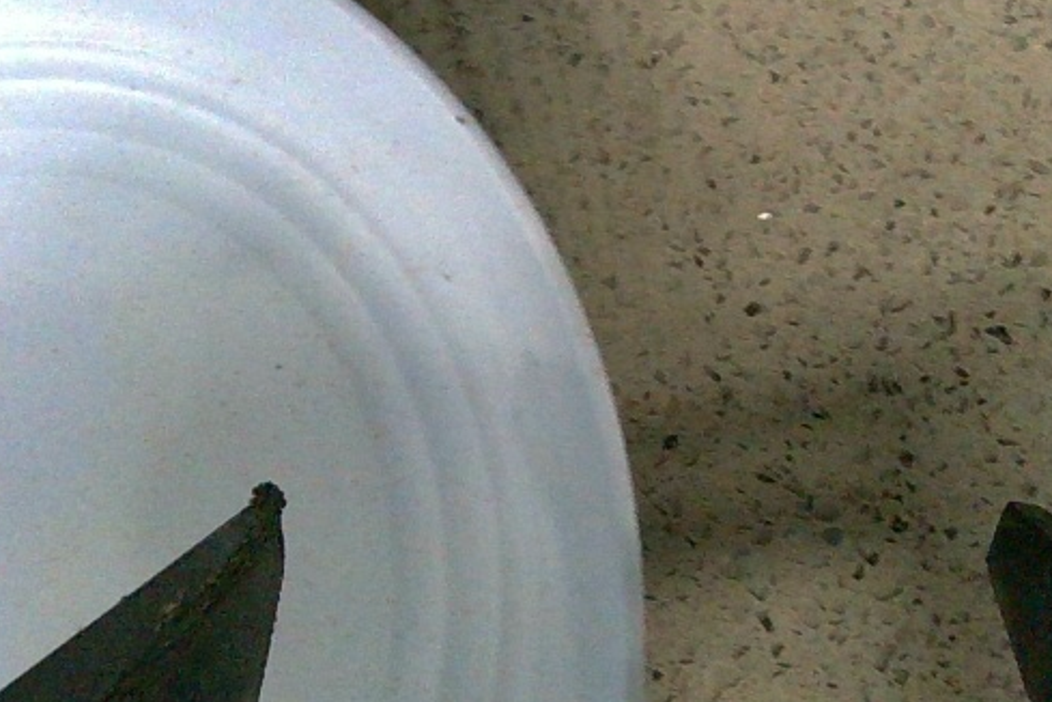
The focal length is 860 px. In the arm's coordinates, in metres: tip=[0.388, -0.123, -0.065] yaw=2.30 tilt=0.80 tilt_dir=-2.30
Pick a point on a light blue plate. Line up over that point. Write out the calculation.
Light blue plate: pixel (194, 347)
Spot straight below the gripper: (627, 530)
Gap right in the image ≈ -0.069 m
Gap up in the image ≈ 0.028 m
Image right, in the arm's axes = (cos(yaw), sin(yaw)) = (cos(2.30), sin(2.30)) = (-0.666, 0.746)
Image up, in the arm's axes = (-sin(yaw), cos(yaw)) = (-0.746, -0.666)
Move = gap right × image right + gap up × image up = -0.069 × (-0.666, 0.746) + 0.028 × (-0.746, -0.666) = (0.025, -0.070) m
New position = tip + move = (0.388, -0.123) + (0.025, -0.070) = (0.413, -0.193) m
Distance to move = √(0.025² + (-0.070)²) = 0.074 m
Lined up before the move (within 0.02 m)? 0.074 ≥ 0.02, so no
